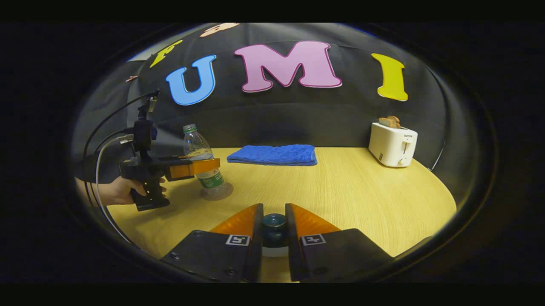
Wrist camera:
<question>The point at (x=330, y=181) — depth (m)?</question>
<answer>0.33 m</answer>
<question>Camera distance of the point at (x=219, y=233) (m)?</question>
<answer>0.07 m</answer>
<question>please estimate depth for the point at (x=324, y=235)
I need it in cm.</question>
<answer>7 cm</answer>
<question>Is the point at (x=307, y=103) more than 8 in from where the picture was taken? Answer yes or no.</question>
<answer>Yes</answer>
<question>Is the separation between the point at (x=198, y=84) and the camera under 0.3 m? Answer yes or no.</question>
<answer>No</answer>
